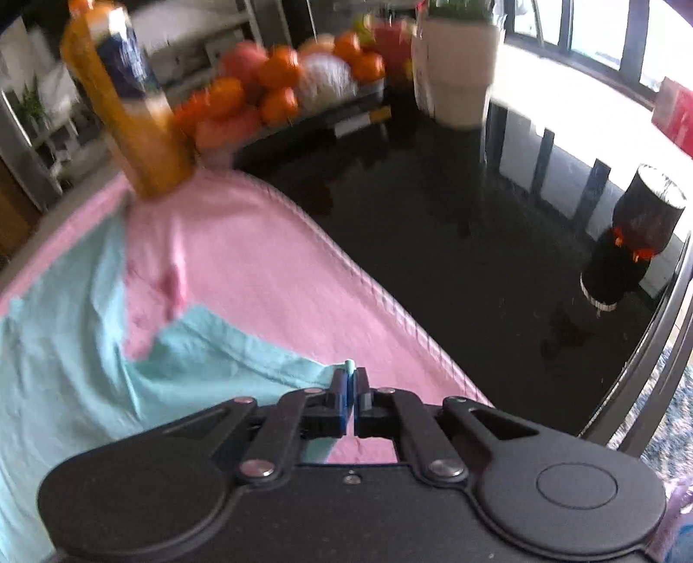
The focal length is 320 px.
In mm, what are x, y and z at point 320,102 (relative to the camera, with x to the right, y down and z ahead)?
(-35, -206, 292)

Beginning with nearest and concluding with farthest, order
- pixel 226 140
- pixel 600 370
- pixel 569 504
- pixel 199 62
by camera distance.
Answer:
pixel 569 504, pixel 600 370, pixel 226 140, pixel 199 62

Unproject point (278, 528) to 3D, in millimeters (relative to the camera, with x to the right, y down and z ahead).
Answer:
(-12, 36, 41)

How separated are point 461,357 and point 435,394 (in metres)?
0.025

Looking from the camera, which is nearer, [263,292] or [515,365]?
[515,365]

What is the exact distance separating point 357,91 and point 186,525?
0.381 metres

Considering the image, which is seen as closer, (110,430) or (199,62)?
(110,430)

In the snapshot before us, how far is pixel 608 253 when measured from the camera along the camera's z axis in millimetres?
182

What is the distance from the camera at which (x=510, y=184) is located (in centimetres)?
23.5

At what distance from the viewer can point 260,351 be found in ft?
0.604

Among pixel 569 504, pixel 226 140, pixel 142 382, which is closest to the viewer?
pixel 569 504

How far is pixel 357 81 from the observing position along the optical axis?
303mm

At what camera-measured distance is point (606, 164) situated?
0.240 meters

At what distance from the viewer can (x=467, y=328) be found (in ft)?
0.563

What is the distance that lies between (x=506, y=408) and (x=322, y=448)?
3.67 inches

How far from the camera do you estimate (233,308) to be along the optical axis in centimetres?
20.5

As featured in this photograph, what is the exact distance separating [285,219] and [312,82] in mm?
163

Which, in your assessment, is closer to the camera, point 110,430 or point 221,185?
point 110,430

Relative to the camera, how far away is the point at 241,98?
0.856 ft

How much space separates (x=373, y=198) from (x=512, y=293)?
130mm

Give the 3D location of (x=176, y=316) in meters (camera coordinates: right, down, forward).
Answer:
(-0.128, 0.013, 0.207)

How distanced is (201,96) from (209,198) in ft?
0.459

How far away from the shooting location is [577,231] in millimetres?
197
